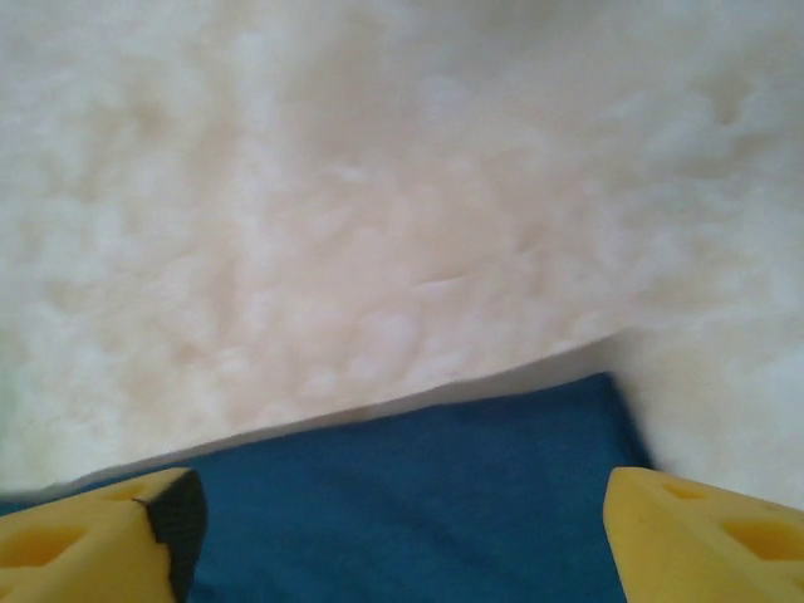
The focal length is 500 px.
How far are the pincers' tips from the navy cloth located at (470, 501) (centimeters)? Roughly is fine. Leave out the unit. 11
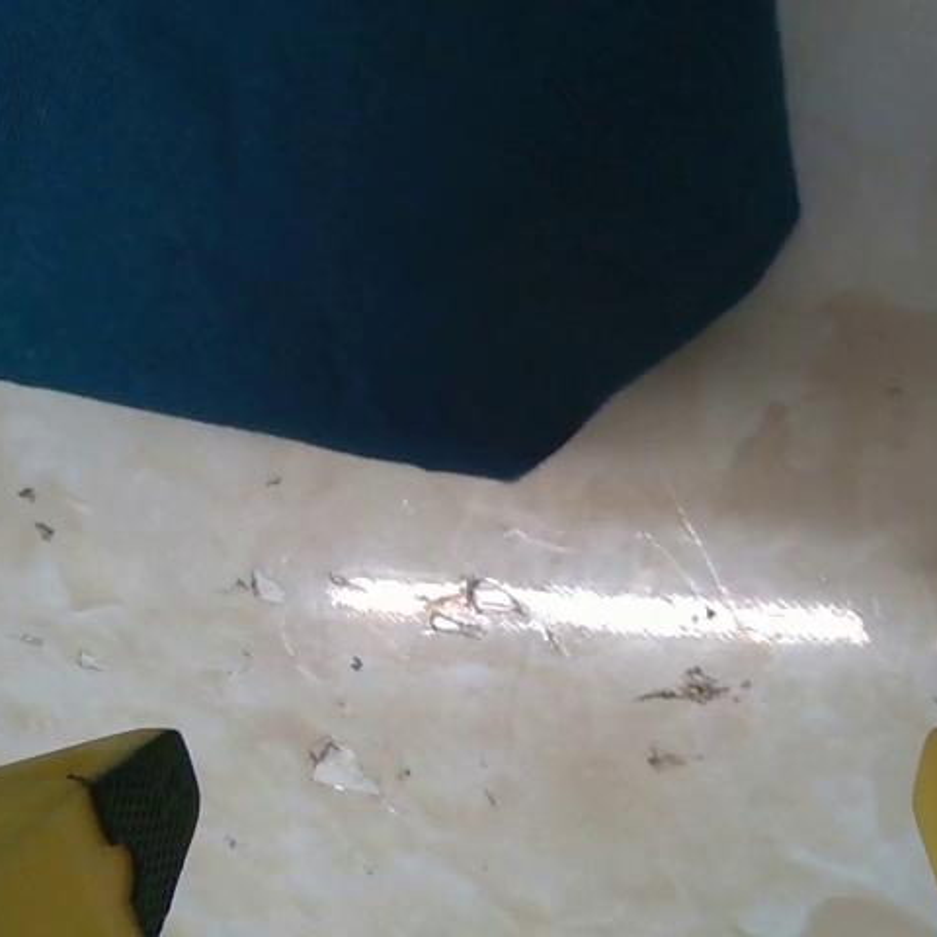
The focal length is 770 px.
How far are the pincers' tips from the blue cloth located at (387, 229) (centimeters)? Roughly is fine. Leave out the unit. 8
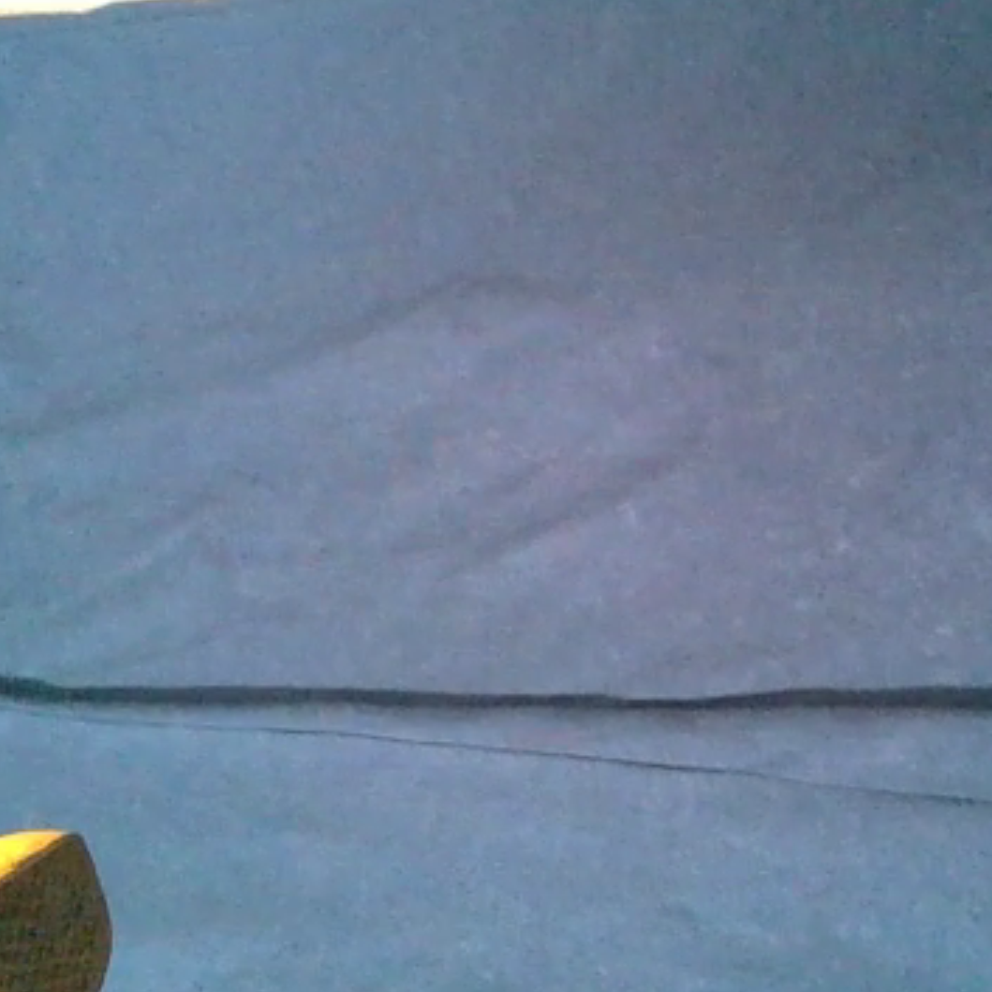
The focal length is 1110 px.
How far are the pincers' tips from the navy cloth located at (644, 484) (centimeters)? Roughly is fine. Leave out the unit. 14
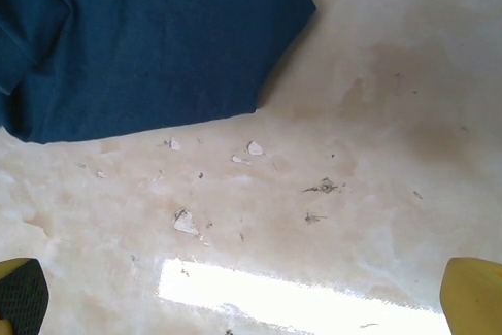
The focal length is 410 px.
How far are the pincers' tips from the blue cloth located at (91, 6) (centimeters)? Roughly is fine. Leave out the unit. 18
